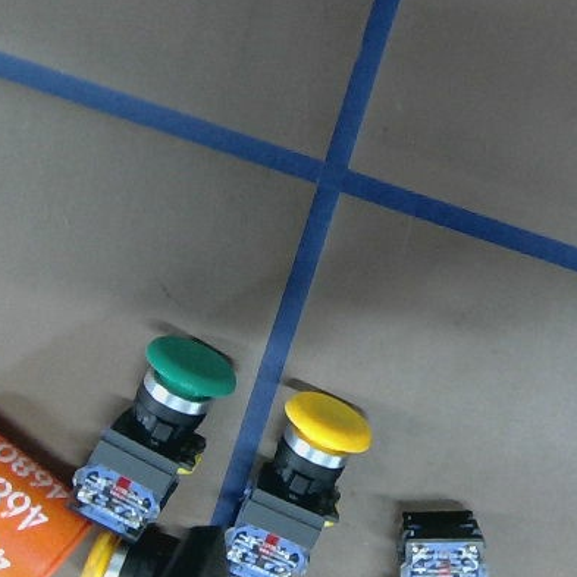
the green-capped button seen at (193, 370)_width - 4 cm
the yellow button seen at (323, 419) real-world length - 4 cm
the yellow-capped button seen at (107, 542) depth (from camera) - 28 cm
